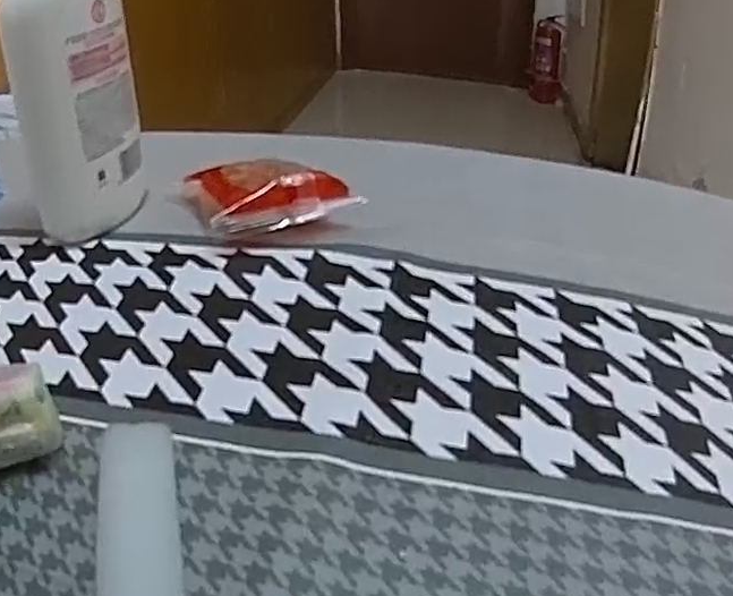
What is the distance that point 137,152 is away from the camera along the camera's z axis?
1.142ft

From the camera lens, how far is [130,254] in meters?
0.315

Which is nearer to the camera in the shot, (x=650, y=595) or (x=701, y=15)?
(x=650, y=595)

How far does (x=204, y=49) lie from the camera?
6.181 ft

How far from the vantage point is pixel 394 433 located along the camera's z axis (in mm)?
219

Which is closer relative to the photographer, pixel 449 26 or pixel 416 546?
pixel 416 546

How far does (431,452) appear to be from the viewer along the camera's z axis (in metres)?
0.212

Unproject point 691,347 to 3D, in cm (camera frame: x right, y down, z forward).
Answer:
(14.0, 1.4, 27.5)

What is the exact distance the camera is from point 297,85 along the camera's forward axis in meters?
2.962

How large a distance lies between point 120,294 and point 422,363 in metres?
0.131

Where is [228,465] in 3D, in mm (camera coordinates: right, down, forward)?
(-41, 50, 202)

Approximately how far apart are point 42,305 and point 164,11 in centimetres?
155.8

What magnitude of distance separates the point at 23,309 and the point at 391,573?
197 mm

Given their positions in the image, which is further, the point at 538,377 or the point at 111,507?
the point at 538,377

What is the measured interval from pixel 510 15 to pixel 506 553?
12.323 ft

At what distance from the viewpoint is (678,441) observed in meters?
0.224

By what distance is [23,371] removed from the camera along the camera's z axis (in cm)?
19.0

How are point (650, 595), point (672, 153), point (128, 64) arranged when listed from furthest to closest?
point (672, 153) → point (128, 64) → point (650, 595)

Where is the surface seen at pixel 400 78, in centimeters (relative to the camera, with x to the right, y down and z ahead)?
(22.3, -119.7, 367.6)

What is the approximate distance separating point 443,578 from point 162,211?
25.4cm

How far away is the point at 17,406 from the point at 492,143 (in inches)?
110.41

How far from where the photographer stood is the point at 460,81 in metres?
3.711

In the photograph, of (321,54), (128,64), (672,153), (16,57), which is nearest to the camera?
(16,57)
